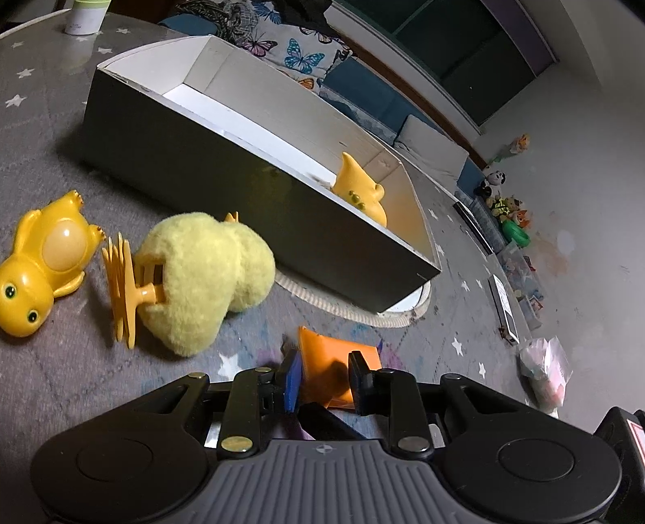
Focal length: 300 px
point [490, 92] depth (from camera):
2427 millimeters
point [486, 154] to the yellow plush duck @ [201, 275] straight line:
3177 millimeters
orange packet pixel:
[327, 344]
